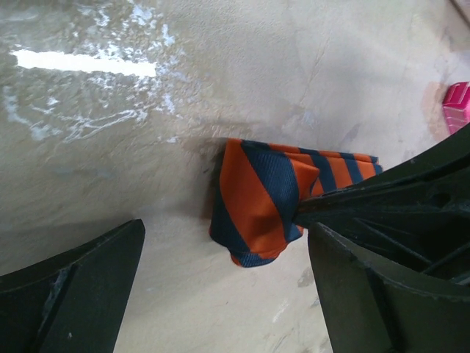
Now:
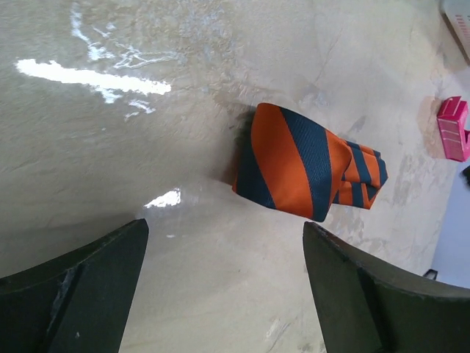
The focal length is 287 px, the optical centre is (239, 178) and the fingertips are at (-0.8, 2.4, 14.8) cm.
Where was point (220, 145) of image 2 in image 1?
[195, 191]
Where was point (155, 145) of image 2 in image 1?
[121, 210]
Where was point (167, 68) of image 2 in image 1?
[126, 128]
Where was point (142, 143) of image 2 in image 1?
[106, 209]
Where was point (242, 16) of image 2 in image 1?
[208, 53]
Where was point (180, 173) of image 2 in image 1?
[153, 228]
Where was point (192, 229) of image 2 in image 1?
[172, 278]
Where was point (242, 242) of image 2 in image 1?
[228, 275]
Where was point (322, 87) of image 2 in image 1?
[308, 106]
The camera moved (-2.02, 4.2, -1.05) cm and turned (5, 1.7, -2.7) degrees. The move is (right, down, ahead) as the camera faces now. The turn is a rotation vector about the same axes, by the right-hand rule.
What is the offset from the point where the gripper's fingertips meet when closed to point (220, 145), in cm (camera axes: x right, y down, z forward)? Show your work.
In image 1: (195, 191)
Lens distortion: small
With the camera's turn undone = (195, 191) rotated by (-5, -1.7, 2.7) degrees = (185, 214)
Parallax in y = 214 - 145 = 69 px
Pixels from centre = 214 - 178 = 36 px
Depth = (focal length * move down - pixels from centre * move ahead) / parallax = (287 * 4.2 - 36 * (-1.05)) / 69 = (1205.4 - (-37.8)) / 69 = 1243.2 / 69 = 18.0 cm
Right of the camera = (x - centre x) * depth / focal length = (220 - 239) * 18.0 / 287 = -1.2 cm
Down from the camera = (y - centre y) * depth / focal length = (145 - 178) * 18.0 / 287 = -2.1 cm
From the fingertips = (right, down, depth) - fingertips = (-1.2, -2.1, 18.0) - (-0.8, 2.4, 14.8) = (-0.4, -4.5, 3.2) cm
Between the fingers? no
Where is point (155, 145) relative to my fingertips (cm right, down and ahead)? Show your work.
In image 1: (121, 210)
Lens distortion: small
With the camera's turn undone = (121, 210) rotated by (-5, -1.7, 2.7) degrees = (107, 230)
Parallax in y = 230 - 145 = 85 px
Pixels from centre = 230 - 178 = 52 px
Depth = (focal length * move down - pixels from centre * move ahead) / parallax = (287 * 4.2 - 52 * (-1.05)) / 85 = (1205.4 - (-54.6)) / 85 = 1260 / 85 = 14.8 cm
Right of the camera = (x - centre x) * depth / focal length = (155 - 239) * 14.8 / 287 = -4.3 cm
Down from the camera = (y - centre y) * depth / focal length = (145 - 178) * 14.8 / 287 = -1.7 cm
From the fingertips = (right, down, depth) - fingertips = (-4.3, -1.7, 14.8) - (-0.8, 2.4, 14.8) = (-3.5, -4.1, 0.0) cm
Between the fingers? no
